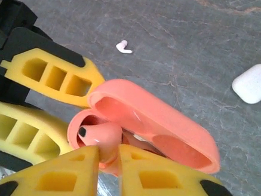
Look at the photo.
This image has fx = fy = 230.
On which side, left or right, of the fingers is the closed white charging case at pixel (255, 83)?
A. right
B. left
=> A.
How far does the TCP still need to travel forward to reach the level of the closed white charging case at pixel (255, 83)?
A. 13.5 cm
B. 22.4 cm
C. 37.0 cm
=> B.
